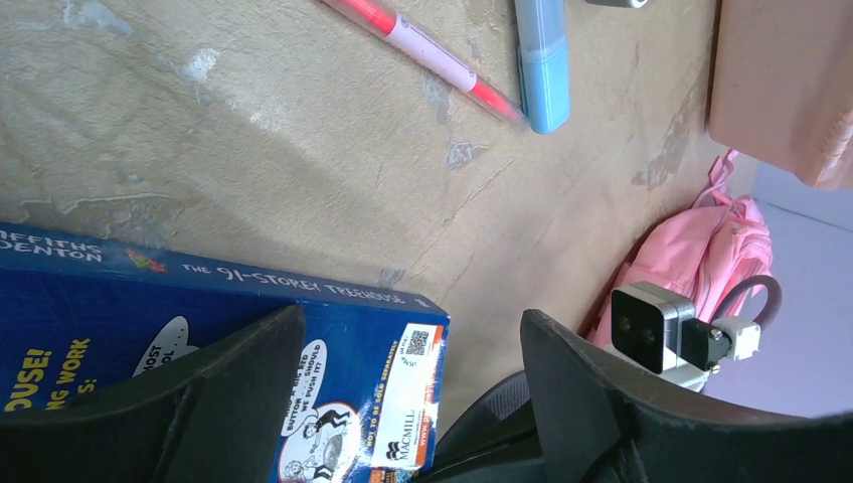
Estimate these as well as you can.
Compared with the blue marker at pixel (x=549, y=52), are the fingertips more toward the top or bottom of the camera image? bottom
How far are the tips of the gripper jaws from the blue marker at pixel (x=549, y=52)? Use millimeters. 132
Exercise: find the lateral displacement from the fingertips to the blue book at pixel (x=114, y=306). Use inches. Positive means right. -2.8
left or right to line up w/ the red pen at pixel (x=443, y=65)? right
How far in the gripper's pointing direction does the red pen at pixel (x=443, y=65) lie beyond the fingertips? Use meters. 0.079
